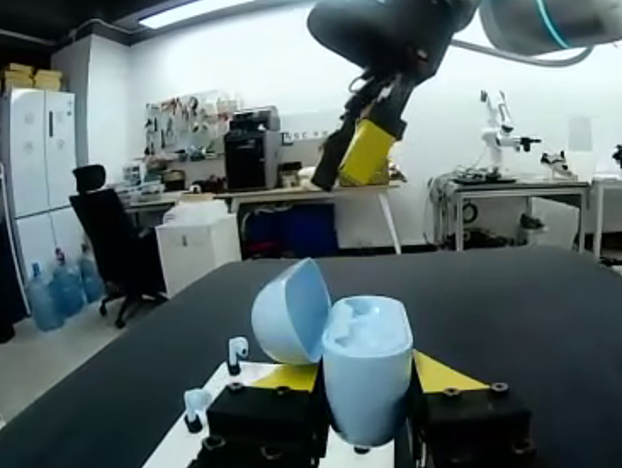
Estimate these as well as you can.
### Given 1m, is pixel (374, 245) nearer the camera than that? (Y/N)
N

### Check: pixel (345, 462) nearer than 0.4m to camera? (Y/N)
Y

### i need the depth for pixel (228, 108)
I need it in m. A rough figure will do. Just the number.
3.2

